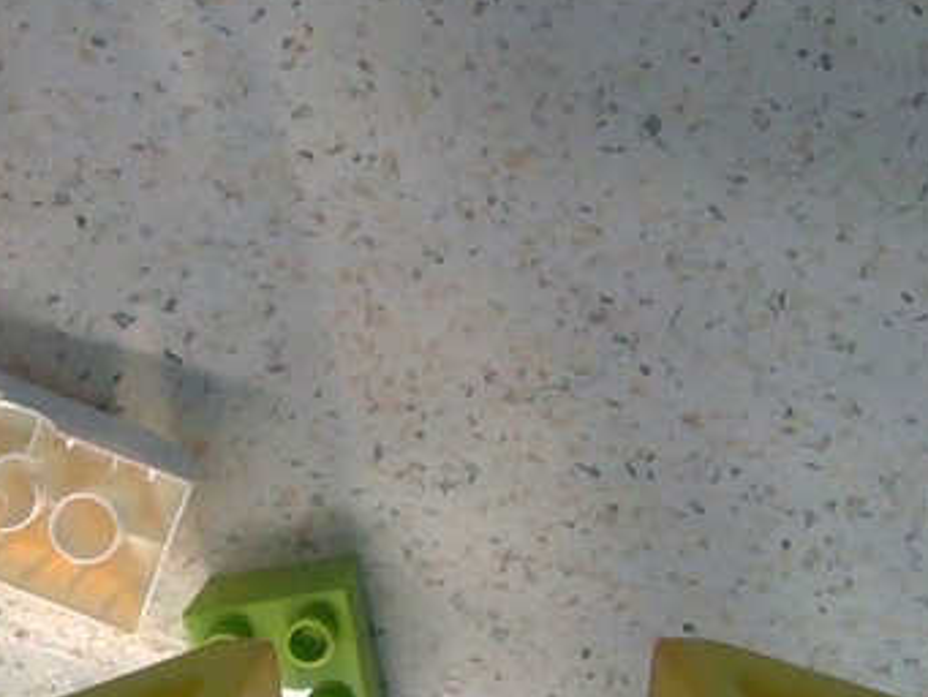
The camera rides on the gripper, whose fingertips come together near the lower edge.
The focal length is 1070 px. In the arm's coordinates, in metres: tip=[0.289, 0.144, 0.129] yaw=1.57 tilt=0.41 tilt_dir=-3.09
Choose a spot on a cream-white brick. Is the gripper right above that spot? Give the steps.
Cream-white brick: pixel (12, 491)
Where the gripper would land: (475, 444)
Error right in the picture: about -0.085 m
Error up in the picture: about -0.005 m
Picture right, in the arm's axes = (cos(yaw), sin(yaw)) = (cos(1.57), sin(1.57)) = (0.001, 1.000)
Picture up, in the arm's axes = (-sin(yaw), cos(yaw)) = (-1.000, 0.001)
Move = error right * picture right + error up * picture up = -0.085 * (0.001, 1.000) + (-0.005) * (-1.000, 0.001) = (0.005, -0.085) m
New position = tip + move = (0.289, 0.144) + (0.005, -0.085) = (0.294, 0.059) m
Length of the move = sqrt(0.005^2 + (-0.085)^2) = 0.085 m
Lined up (within 0.02 m)? 0.085 >= 0.02, so no
